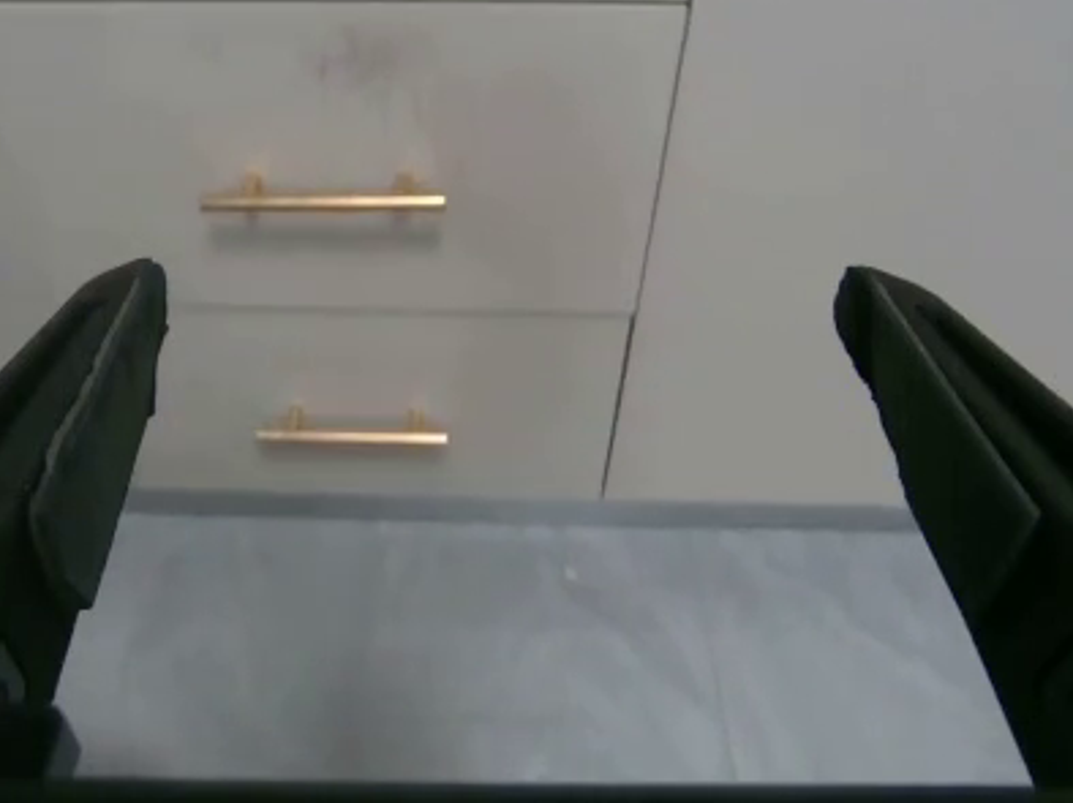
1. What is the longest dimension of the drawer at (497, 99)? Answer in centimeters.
About 37.3 centimeters.
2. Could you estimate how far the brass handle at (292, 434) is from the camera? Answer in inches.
Its depth is about 25.8 inches.
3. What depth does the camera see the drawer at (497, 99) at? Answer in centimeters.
47.9 centimeters from the camera.
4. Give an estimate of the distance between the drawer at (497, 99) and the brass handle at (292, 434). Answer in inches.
They're about 11.9 inches apart.
